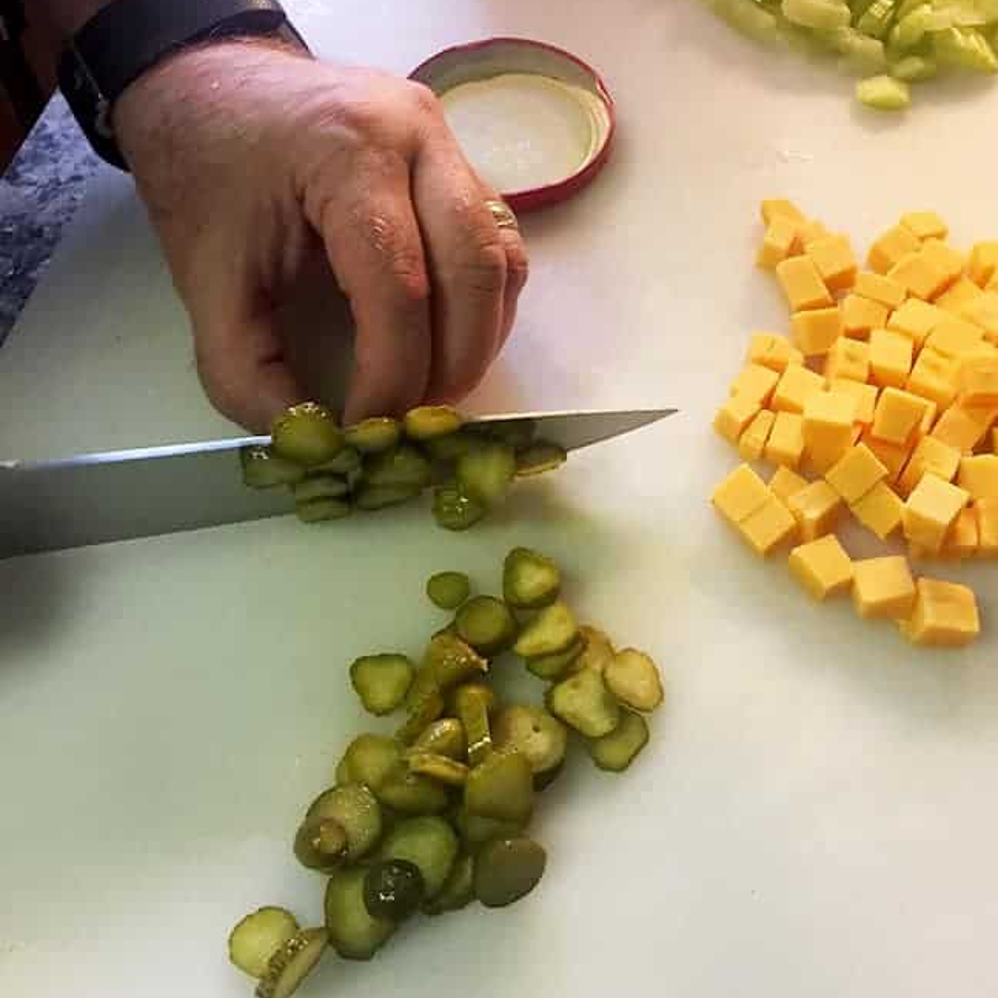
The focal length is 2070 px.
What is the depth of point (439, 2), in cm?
79.5
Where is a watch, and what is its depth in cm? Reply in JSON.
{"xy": [160, 34], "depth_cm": 67.4}
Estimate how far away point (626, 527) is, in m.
0.628
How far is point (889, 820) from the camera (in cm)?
56.7
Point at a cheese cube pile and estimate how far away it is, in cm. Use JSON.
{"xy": [923, 419], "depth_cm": 61.8}
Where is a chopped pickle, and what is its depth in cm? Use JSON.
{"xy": [353, 917], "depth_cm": 54.2}
